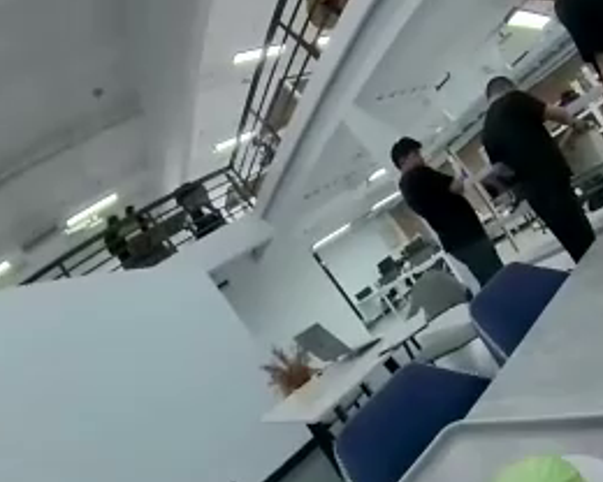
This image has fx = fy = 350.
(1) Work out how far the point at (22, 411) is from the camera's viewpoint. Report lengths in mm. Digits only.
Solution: 1949
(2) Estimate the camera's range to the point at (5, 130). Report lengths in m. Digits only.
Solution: 3.992
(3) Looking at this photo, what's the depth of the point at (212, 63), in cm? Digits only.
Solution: 478.8
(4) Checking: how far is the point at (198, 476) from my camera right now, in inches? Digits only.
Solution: 86.5
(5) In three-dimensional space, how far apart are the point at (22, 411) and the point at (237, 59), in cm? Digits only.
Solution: 471.2
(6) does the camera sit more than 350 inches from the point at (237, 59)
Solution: Nope.
